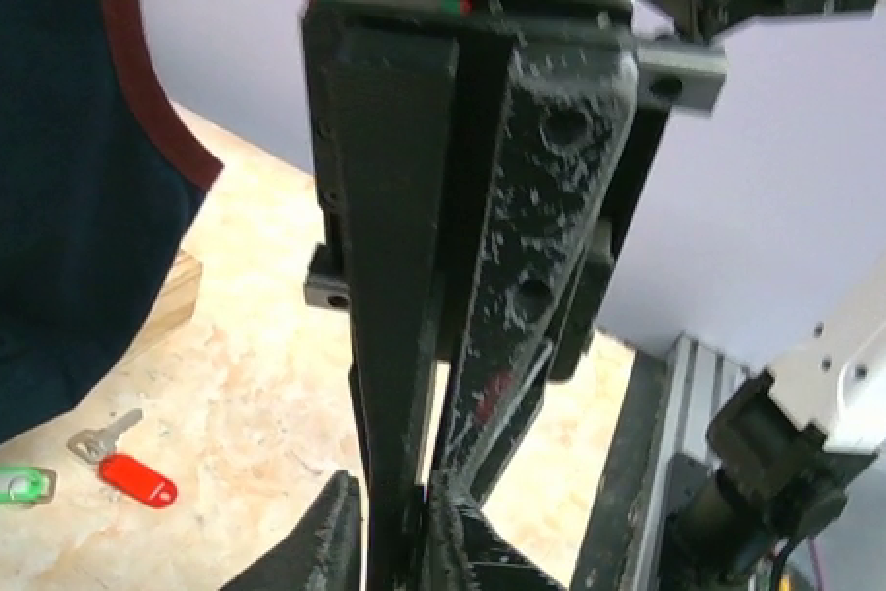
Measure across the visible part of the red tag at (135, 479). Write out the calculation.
Real size ≈ 4.8 cm
Edge pixels: (102, 461), (173, 501)
Size in the image = √((173 − 102)² + (501 − 461)²) = 81 px
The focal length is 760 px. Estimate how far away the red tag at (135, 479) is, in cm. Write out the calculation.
Distance from the camera = focal length × real size ÷ size in the image = 760 × 4.8 ÷ 81 = 45.0 cm
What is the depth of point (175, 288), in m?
0.51
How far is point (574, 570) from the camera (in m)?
0.51
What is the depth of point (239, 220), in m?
0.68
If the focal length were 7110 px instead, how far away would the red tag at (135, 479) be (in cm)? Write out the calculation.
Distance from the camera = focal length × real size ÷ size in the image = 7110 × 4.8 ÷ 81 = 421.3 cm
